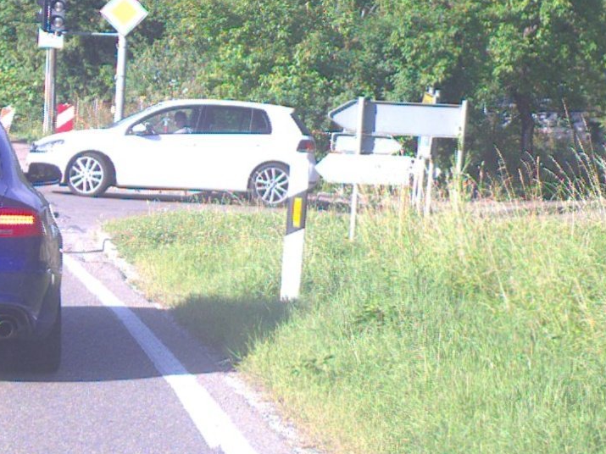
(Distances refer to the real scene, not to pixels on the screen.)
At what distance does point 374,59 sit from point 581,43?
3458 millimetres

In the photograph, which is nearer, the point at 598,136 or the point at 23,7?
the point at 598,136

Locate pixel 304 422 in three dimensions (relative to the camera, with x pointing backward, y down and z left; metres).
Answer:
(-13.25, 0.88, -0.01)

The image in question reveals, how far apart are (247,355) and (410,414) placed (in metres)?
4.14

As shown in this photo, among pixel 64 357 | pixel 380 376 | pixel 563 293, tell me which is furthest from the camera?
pixel 563 293

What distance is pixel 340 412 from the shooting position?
42.0 ft

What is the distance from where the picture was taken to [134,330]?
17.8 metres

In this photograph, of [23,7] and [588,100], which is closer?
[588,100]

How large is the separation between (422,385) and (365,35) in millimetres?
34308

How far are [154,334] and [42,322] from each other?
318cm

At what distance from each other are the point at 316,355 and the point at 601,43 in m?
33.0

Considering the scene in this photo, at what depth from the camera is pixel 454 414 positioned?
12096 mm

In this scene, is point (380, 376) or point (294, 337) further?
point (294, 337)

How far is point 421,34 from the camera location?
148 feet

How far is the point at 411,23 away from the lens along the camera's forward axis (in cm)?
4576

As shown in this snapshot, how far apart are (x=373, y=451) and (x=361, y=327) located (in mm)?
3951

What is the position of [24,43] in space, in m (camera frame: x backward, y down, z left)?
(-74.95, -4.72, 7.22)

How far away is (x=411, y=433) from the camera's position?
11.7m

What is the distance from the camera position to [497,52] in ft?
155

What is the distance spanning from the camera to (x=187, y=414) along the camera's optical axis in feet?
44.1

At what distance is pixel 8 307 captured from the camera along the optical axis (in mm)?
14013

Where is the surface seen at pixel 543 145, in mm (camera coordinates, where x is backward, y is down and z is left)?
(-50708, -1407, -4170)

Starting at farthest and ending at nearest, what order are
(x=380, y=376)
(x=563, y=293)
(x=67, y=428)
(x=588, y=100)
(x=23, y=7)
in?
(x=23, y=7), (x=588, y=100), (x=563, y=293), (x=380, y=376), (x=67, y=428)
